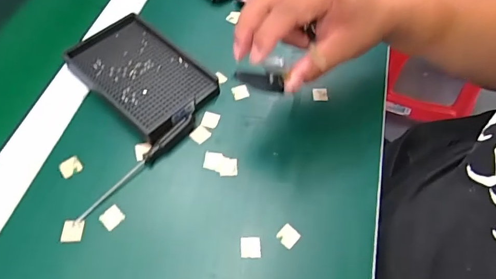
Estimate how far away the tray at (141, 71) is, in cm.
41.8
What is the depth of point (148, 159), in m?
0.358
